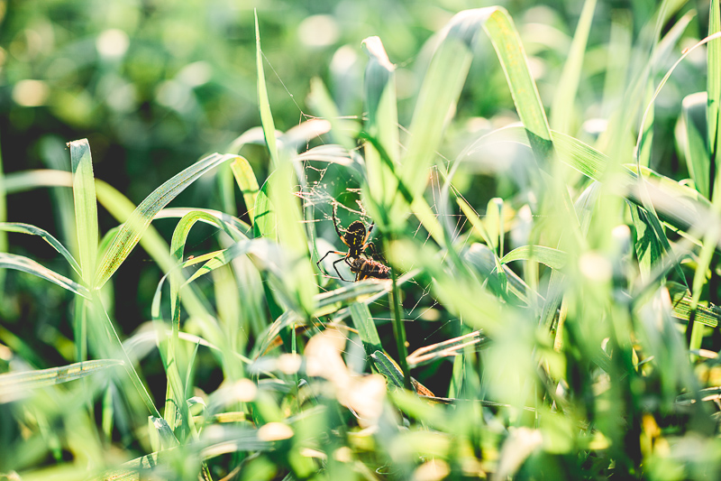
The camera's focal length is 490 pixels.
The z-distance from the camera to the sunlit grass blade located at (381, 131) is 21.2 cm.
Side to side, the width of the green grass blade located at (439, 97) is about 1.5 cm.
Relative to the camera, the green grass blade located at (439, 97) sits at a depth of 19.7 cm.
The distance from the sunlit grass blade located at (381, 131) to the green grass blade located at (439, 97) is 2.9 cm.
